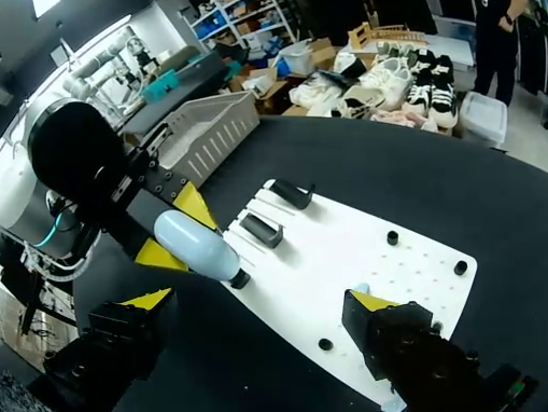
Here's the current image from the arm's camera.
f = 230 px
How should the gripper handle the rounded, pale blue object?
Grip it gently around its sides.

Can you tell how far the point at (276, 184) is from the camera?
Approx. 29.1 cm

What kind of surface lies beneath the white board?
A dark, smooth tabletop.

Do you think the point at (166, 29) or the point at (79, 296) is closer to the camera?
The point at (79, 296)

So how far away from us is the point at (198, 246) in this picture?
Approx. 11.3 cm

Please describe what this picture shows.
A robotic arm with yellow-tipped gripper fingers holds a rounded, pale blue object over a white board with black pegs on a dark table, with shoes, a basket and shelves in the background.

